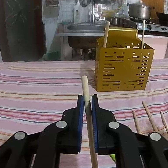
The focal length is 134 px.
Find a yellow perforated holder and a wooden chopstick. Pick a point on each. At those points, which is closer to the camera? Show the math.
Yellow perforated holder: pixel (123, 66), depth ≈ 34.3 cm
Wooden chopstick: pixel (85, 86), depth ≈ 13.2 cm
Depths: 13.2 < 34.3
Closer to the camera: wooden chopstick
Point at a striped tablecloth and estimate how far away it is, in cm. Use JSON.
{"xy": [11, 101], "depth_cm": 30.0}
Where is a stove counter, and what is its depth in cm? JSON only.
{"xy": [158, 27], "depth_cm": 119.3}
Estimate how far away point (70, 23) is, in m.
1.441
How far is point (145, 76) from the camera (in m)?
0.361
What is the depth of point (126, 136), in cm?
6.5
